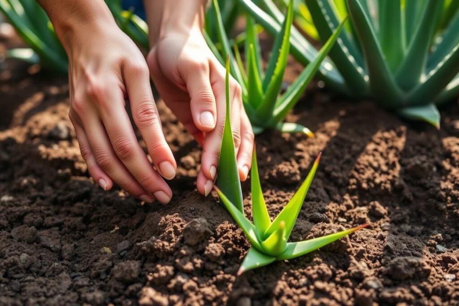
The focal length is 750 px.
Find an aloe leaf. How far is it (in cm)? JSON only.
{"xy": [229, 158], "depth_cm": 66.4}
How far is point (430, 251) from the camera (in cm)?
70.5
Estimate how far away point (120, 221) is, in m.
0.740
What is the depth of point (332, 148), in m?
0.821
